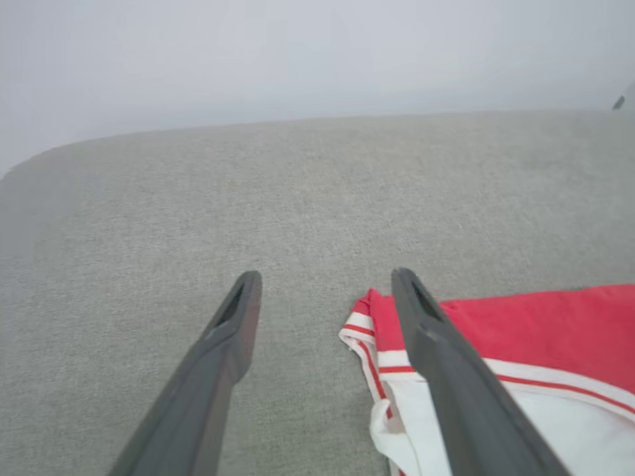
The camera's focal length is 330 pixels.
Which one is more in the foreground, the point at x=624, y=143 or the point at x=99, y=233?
the point at x=99, y=233
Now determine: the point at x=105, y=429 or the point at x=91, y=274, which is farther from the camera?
the point at x=91, y=274
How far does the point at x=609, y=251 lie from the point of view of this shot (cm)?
~26.9 cm
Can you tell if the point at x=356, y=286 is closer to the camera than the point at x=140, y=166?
yep
